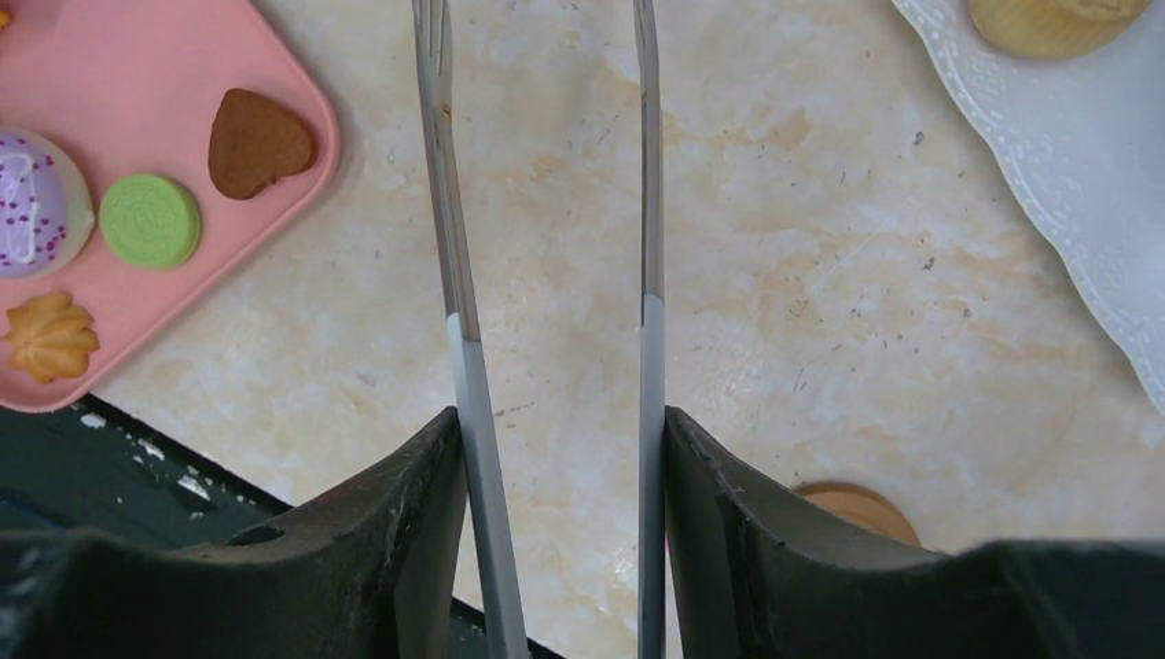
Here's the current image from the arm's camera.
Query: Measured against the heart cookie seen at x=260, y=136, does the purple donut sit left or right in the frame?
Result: left
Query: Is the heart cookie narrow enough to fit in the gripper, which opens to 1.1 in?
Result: no
